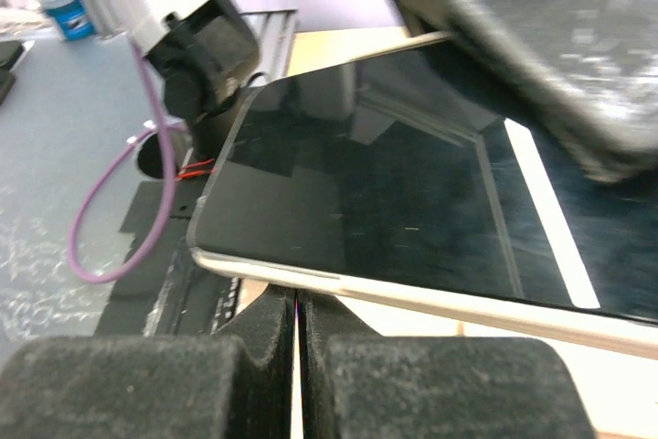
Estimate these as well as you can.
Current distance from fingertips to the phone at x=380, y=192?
The phone at x=380, y=192 is 63 mm away.
